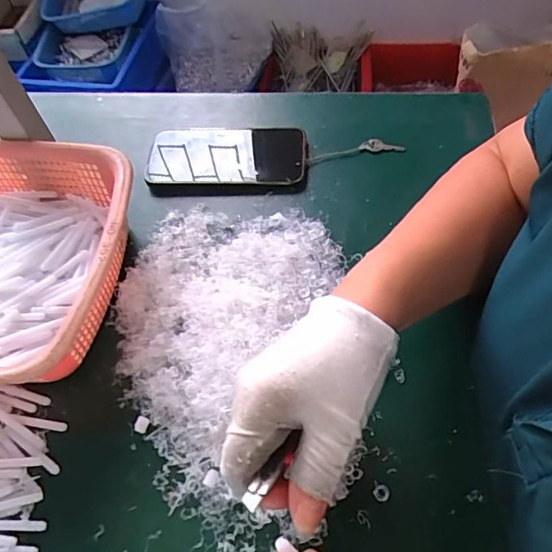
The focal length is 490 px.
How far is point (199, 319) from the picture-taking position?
1.232ft

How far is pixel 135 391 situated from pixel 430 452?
0.227 meters

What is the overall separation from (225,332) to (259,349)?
29mm

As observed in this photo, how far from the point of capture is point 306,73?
1.453 metres

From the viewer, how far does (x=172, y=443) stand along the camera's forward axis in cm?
36.1

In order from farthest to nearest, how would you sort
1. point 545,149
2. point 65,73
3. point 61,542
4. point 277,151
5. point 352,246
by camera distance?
1. point 65,73
2. point 277,151
3. point 352,246
4. point 61,542
5. point 545,149

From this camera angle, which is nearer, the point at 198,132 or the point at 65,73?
the point at 198,132

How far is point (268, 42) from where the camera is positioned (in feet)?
4.668

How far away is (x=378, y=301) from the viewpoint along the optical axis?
270 millimetres

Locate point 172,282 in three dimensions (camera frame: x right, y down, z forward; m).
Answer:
(-0.088, 0.006, 0.417)

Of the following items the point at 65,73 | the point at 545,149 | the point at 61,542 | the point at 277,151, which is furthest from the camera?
the point at 65,73

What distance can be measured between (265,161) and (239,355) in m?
0.212

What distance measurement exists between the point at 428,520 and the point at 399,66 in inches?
58.26

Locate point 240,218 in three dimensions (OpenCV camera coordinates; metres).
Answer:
(-0.034, -0.055, 0.463)

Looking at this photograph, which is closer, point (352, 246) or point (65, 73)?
point (352, 246)

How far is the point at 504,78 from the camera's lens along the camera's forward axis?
836 mm

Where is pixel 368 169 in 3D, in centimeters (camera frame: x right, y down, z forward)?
(9.3, -10.7, 48.9)

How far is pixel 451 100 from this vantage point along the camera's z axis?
1.682ft

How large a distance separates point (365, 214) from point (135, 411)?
26.7 centimetres

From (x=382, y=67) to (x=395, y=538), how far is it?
1476 millimetres

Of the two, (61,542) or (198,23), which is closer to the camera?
(61,542)

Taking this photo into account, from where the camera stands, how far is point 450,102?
1.677ft

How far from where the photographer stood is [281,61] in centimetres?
148.1
